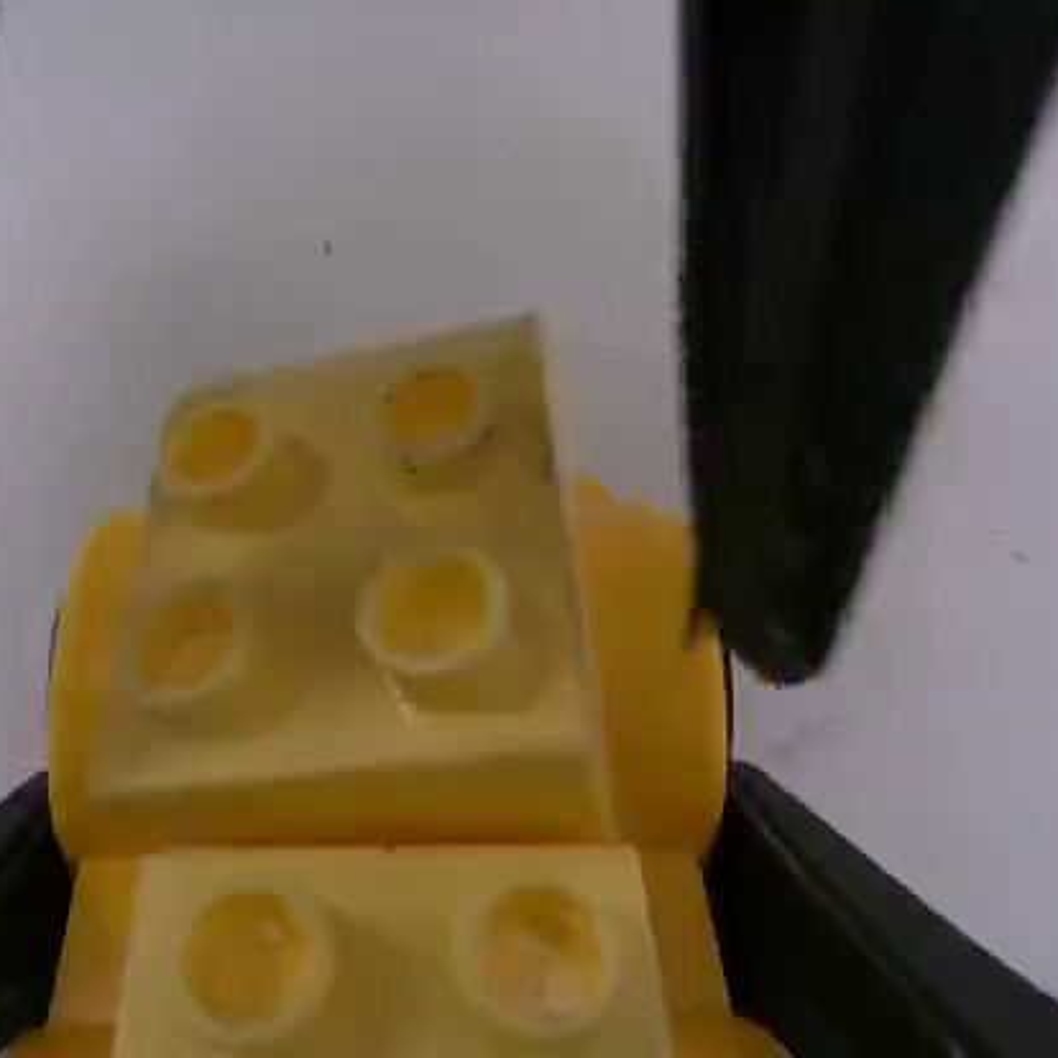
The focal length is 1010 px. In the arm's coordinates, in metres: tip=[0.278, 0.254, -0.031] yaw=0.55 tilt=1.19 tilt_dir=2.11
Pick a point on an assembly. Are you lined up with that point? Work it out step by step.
Assembly: at (351, 601)
Going straight down, the gripper lands at: (406, 824)
Offset right in the picture ~ -0.004 m
Offset up in the picture ~ 0.003 m
Picture right, in the arm's axes = (cos(yaw), sin(yaw)) = (cos(0.55), sin(0.55)) = (0.853, 0.523)
Picture up, in the arm's axes = (-sin(yaw), cos(yaw)) = (-0.523, 0.853)
Move = offset right * picture right + offset up * picture up = -0.004 * (0.853, 0.523) + 0.003 * (-0.523, 0.853) = (-0.005, 0.000) m
Target = tip + move = (0.278, 0.254) + (-0.005, 0.000) = (0.273, 0.254) m
Distance to move = sqrt((-0.005)**2 + 0.000**2) = 0.005 m
Lined up (within 0.02 m)? 0.005 < 0.02, so yes
